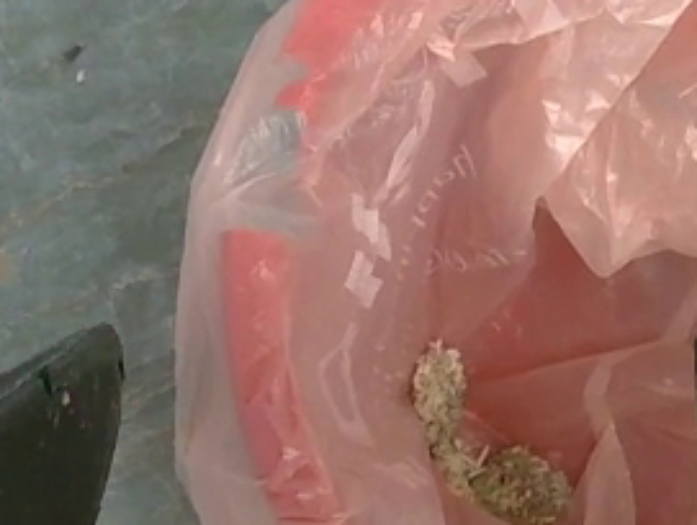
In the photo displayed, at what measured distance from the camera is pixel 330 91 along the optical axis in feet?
0.741

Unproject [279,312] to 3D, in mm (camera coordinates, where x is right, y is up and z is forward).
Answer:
(-14, -10, 208)

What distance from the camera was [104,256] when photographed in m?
0.428

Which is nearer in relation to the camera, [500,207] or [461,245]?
[500,207]

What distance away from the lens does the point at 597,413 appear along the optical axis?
1.326 ft

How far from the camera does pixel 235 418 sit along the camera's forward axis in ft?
0.664

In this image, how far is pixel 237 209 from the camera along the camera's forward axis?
21.3 cm

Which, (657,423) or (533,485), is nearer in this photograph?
(657,423)

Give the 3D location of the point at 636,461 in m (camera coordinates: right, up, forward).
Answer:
(0.116, -0.080, 0.400)

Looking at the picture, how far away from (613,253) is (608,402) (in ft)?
0.351

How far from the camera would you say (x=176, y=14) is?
46.5cm

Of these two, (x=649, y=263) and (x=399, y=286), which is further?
(x=649, y=263)

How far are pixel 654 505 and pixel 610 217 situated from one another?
0.472 feet

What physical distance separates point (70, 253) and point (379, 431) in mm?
178

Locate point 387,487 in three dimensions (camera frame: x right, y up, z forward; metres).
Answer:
(0.009, -0.052, 0.238)

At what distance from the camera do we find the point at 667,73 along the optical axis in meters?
0.277

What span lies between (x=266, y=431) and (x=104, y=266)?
0.802ft

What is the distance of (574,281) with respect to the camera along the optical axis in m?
0.388

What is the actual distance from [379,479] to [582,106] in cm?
12.1

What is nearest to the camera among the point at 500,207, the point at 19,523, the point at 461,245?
the point at 19,523

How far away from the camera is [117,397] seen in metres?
0.152

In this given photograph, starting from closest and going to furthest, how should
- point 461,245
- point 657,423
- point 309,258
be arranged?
1. point 309,258
2. point 461,245
3. point 657,423
